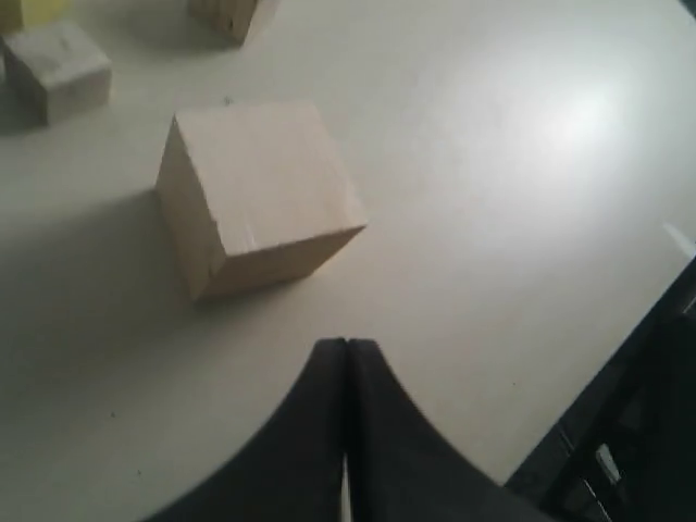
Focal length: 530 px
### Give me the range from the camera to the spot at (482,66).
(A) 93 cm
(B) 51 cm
(B)

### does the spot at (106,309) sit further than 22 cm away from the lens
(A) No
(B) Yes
(B)

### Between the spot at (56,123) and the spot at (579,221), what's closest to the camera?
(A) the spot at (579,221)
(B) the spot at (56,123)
(B)

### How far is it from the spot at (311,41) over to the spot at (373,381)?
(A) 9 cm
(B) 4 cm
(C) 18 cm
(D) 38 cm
(D)

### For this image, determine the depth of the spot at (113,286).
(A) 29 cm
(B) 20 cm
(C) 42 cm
(A)

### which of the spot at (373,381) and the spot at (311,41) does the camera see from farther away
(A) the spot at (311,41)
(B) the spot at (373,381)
(A)

